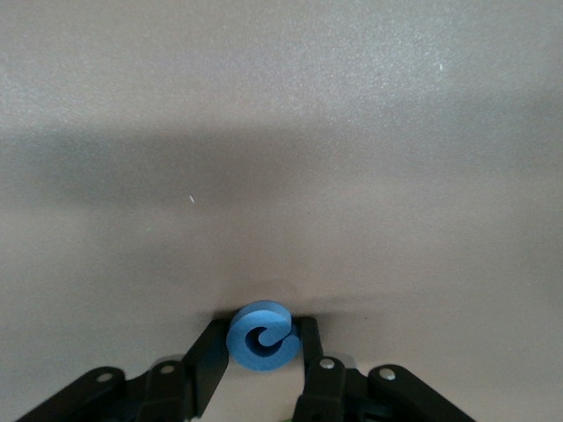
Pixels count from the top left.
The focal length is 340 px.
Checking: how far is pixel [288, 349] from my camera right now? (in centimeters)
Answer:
About 15.0cm.
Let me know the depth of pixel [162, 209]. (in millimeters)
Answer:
About 138mm.
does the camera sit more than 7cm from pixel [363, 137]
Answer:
Yes.
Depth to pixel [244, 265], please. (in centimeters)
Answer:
About 14.6cm.
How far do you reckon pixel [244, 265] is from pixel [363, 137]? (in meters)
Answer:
About 0.072m.
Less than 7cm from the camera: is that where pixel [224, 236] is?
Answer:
No.
